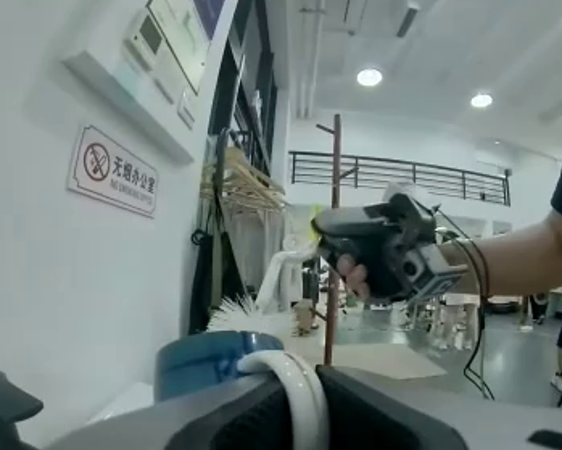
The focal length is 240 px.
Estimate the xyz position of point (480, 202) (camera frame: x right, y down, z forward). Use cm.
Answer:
(500.9, -65.0, 499.0)

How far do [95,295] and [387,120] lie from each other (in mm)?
6458

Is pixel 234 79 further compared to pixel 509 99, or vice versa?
pixel 509 99

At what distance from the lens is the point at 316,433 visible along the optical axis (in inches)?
2.95

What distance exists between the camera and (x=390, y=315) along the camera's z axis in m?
3.497

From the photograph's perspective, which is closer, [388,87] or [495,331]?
[495,331]

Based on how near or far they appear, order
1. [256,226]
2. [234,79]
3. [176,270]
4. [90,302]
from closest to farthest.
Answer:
[90,302], [176,270], [256,226], [234,79]

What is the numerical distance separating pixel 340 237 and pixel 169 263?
1.680ft

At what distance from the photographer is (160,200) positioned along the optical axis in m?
0.578

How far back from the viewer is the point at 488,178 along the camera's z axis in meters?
4.959

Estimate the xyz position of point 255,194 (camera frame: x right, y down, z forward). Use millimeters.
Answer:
(-124, -148, 1164)

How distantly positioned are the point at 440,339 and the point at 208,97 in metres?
3.285

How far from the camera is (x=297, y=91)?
5.037 metres

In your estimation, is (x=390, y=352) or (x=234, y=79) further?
(x=390, y=352)

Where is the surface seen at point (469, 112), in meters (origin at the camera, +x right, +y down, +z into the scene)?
(4.298, -2.716, 4.452)

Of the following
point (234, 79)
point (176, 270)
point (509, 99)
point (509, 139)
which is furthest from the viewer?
point (509, 139)

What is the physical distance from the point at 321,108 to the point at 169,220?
19.559ft

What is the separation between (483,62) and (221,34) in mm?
5282

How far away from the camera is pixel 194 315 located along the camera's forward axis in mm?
620

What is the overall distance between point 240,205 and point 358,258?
3.532 ft

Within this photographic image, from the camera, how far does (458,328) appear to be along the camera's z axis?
2302 millimetres

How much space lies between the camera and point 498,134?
4.669m

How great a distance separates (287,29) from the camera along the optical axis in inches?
136.28
